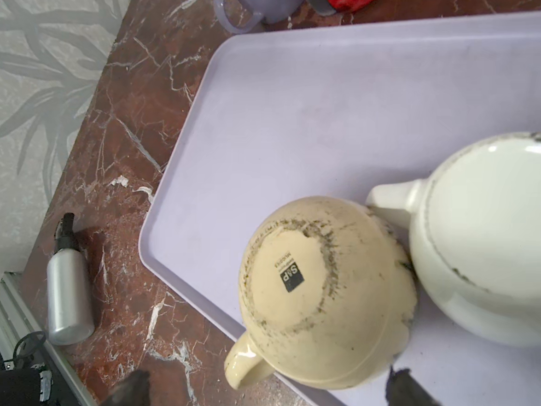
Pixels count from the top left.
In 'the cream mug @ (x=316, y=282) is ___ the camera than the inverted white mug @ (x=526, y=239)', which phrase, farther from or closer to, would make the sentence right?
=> farther from
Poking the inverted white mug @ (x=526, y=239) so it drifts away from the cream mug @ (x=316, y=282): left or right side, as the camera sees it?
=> left
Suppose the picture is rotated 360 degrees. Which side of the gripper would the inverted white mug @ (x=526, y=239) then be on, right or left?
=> right
